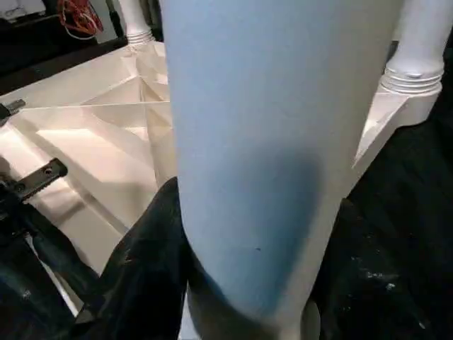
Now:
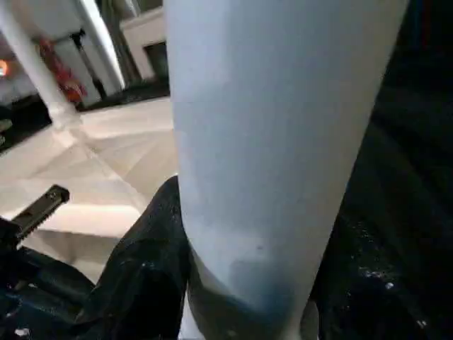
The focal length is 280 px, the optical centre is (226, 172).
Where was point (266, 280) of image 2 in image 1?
moved
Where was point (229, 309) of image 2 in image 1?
on the gripper
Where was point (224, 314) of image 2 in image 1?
on the gripper
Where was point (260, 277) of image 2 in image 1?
moved
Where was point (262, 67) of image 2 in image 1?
out of view
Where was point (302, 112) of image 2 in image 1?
out of view
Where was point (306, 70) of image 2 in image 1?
out of view
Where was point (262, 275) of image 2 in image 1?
moved
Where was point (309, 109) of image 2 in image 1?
out of view
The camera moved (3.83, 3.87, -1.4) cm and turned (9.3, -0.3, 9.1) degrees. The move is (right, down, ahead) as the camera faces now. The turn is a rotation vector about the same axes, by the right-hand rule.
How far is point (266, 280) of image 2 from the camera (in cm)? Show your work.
Match in image 1: it moved, so can't triangulate
Depth by eye ≈ 6.7 cm
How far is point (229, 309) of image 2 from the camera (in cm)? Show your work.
Match in image 1: it moves with the camera, so can't triangulate
Depth by eye ≈ 7.3 cm
